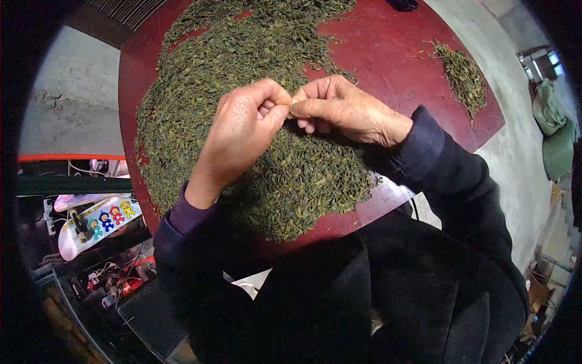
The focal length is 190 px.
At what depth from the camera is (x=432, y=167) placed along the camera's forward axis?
0.591ft

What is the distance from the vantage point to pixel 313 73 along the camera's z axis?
263 millimetres

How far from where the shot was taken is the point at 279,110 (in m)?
0.190

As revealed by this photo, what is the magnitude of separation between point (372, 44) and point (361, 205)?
284 millimetres

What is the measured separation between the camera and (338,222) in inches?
10.93

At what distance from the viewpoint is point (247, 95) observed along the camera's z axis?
0.146 meters

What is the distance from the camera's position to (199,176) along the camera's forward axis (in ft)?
0.493

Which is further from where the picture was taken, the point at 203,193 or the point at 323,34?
the point at 323,34

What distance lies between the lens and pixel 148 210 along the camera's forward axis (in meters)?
0.312

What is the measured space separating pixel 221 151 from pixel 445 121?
0.347 meters

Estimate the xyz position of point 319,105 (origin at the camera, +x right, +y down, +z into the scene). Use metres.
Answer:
(0.018, -0.081, 0.180)

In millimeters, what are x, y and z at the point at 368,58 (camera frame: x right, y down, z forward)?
(115, -214, 249)

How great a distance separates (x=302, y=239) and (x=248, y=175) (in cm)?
12.7

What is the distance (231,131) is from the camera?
14.7cm

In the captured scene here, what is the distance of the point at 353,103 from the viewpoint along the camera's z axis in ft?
0.551

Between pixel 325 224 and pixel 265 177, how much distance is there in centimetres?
11.4

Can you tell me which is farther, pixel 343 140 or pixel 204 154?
pixel 343 140

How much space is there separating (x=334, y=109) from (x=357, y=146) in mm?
101

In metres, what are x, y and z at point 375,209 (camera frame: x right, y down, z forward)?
(0.113, 0.039, 0.269)

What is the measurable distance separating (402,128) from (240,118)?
0.163 meters

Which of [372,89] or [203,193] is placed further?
[372,89]
